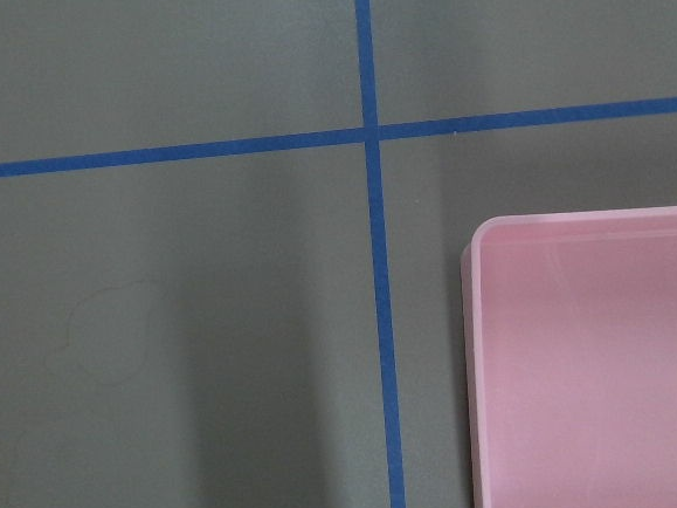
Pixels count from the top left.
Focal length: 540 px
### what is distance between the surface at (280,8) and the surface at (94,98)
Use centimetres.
It's about 14.8 centimetres.

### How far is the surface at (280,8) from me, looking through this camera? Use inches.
Roughly 14.9 inches from the viewpoint.

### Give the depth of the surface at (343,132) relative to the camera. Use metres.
I'd estimate 0.375 metres.

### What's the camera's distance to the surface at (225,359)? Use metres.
Estimated at 0.379 metres.

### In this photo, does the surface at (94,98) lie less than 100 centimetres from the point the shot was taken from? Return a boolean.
True

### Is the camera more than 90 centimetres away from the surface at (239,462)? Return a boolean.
False

